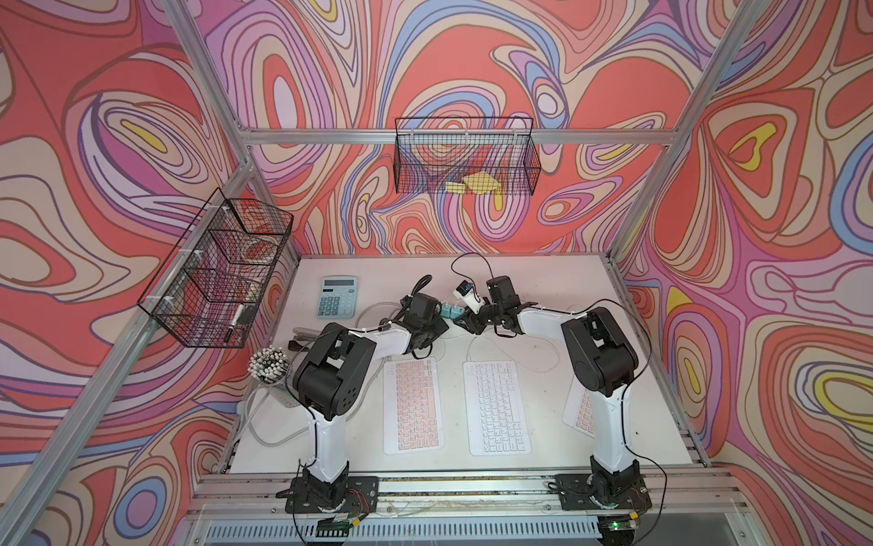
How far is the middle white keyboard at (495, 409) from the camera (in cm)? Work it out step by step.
Actual span ≈ 15.3 cm
Opposite edges: (466, 412), (524, 406)
Span in the image = sqrt((524 - 466)^2 + (412 - 406)^2) = 58 px
Focal length ≈ 330 px
Depth = focal length * actual span / span in the image = 330 * 15.3 / 58 = 87.1 cm
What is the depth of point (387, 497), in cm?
75.5
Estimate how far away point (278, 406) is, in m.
0.876
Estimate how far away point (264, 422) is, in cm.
86.0
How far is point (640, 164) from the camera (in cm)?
99.6
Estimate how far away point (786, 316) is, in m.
0.638
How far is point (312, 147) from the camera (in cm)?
95.8
